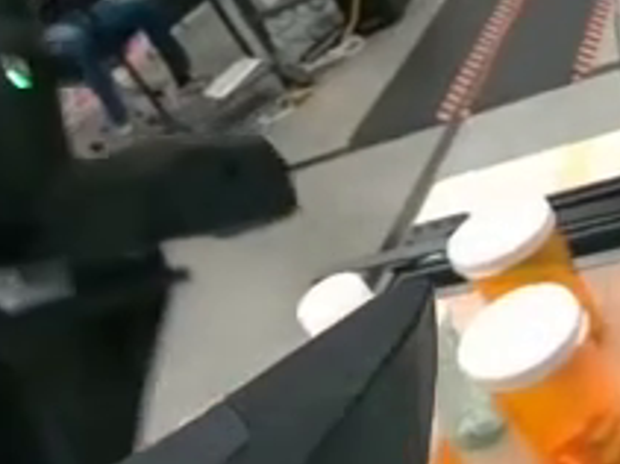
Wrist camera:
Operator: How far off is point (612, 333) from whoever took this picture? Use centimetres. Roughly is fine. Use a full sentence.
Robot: The z-distance from the camera to point (612, 333) is 40 centimetres.
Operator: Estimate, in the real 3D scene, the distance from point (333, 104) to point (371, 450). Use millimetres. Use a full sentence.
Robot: distance from point (333, 104) to point (371, 450) is roughly 3960 millimetres
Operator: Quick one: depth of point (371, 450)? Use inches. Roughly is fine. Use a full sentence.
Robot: Seen from the camera, point (371, 450) lies at a depth of 3 inches.
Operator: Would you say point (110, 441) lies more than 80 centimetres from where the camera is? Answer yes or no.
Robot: No
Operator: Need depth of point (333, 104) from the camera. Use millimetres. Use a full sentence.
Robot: The range from the camera to point (333, 104) is 4003 millimetres.
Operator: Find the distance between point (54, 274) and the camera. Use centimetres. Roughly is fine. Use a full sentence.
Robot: Point (54, 274) has a depth from the camera of 29 centimetres.
